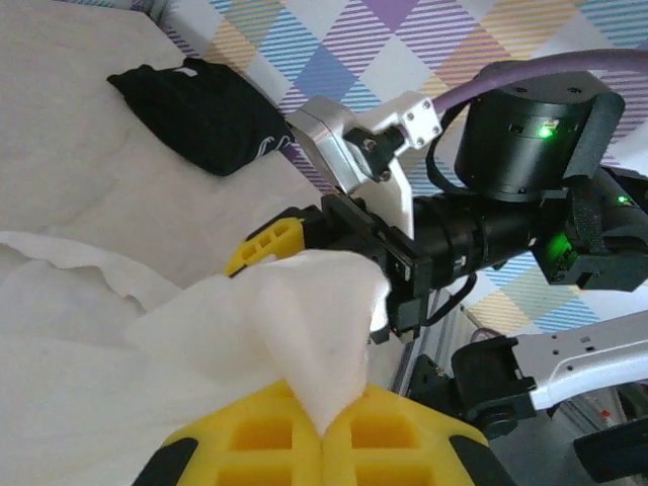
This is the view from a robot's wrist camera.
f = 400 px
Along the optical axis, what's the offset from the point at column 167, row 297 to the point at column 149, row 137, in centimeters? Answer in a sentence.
Seen from the camera, the point at column 149, row 137 lies further off than the point at column 167, row 297 by about 12.9cm.

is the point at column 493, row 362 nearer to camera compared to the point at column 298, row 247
nope

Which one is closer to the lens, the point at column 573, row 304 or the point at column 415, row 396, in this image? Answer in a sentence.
Checking the point at column 573, row 304 against the point at column 415, row 396, the one with less depth is the point at column 415, row 396.

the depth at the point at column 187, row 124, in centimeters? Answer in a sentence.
The estimated depth of the point at column 187, row 124 from the camera is 51.2cm.

